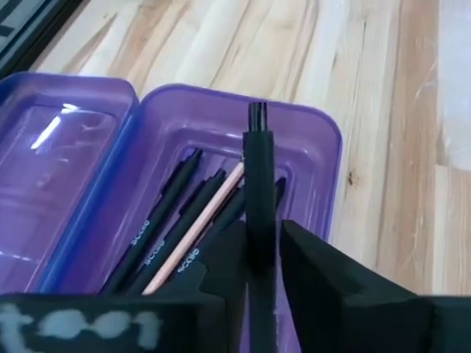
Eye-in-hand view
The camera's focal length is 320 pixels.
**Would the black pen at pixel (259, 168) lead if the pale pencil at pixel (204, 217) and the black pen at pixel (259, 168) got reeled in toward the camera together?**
yes

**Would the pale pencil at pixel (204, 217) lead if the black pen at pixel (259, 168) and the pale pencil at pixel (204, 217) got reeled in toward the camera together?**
no

